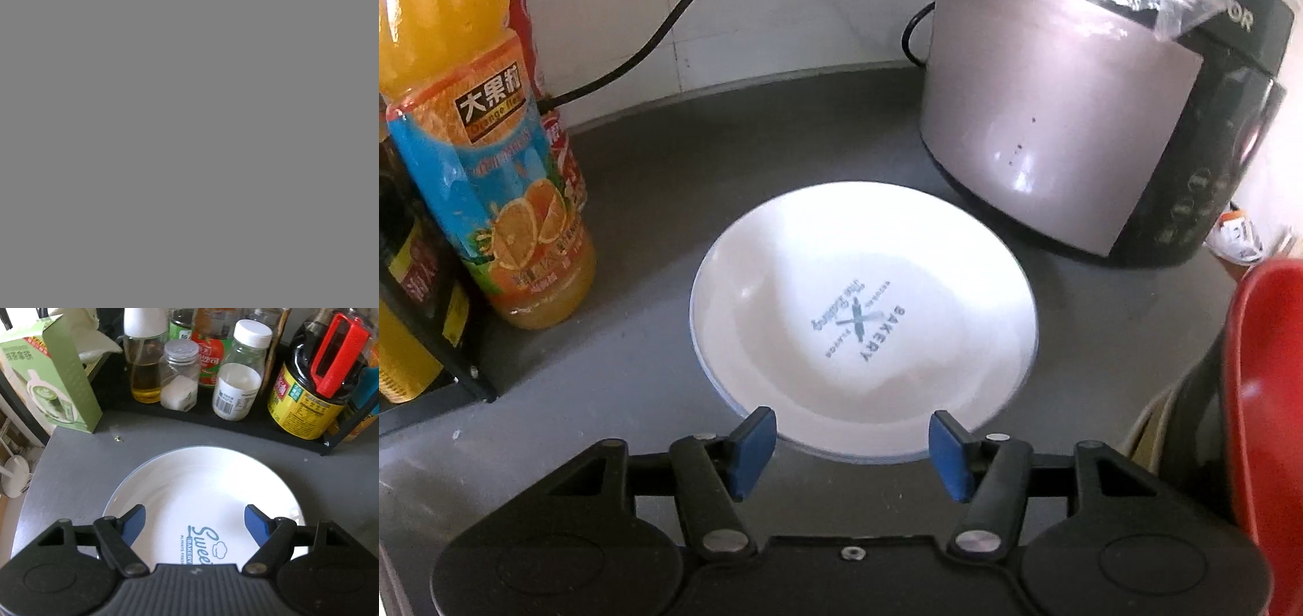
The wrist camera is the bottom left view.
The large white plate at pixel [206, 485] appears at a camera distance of 0.231 m.
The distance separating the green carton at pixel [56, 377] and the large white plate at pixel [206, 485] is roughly 0.204 m.
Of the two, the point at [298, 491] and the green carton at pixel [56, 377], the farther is the point at [298, 491].
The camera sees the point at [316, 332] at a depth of 0.161 m.
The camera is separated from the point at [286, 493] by 0.210 m.
